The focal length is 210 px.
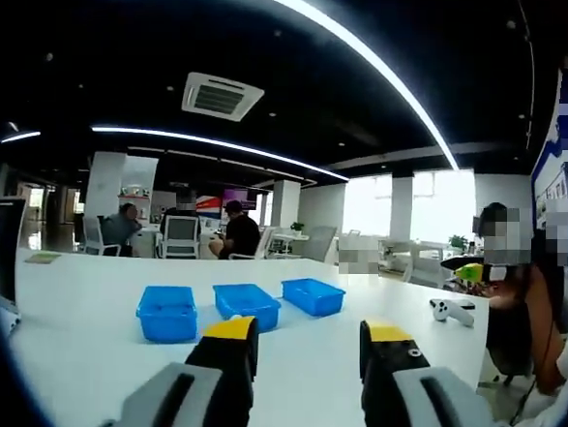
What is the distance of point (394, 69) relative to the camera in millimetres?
1467

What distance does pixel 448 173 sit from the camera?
3589 millimetres

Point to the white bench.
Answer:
(95, 355)

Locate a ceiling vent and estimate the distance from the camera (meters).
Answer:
(221, 95), 2.122 meters

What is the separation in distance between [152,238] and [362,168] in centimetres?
501.4

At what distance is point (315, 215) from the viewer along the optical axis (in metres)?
6.075

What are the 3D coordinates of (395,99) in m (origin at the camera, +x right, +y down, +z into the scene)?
(1.426, -1.575, 2.123)

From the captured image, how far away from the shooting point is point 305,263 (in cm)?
120.8

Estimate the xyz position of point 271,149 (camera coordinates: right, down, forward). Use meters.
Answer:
(-0.301, -1.446, 4.469)

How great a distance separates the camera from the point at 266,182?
596.4cm

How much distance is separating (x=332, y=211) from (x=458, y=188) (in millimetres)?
3464

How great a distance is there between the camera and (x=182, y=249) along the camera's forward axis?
2374 mm

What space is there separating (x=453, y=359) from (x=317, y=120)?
3.390 metres

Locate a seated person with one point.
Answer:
[521,306]

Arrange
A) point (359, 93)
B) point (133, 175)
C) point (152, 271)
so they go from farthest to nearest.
point (133, 175)
point (359, 93)
point (152, 271)

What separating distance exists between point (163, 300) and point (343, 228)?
5346 mm

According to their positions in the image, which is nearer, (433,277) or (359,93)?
(433,277)

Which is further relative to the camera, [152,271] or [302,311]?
[152,271]

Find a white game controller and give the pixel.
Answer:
(451,310)

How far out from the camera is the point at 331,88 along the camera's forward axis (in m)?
2.191

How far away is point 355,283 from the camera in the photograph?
0.815 meters
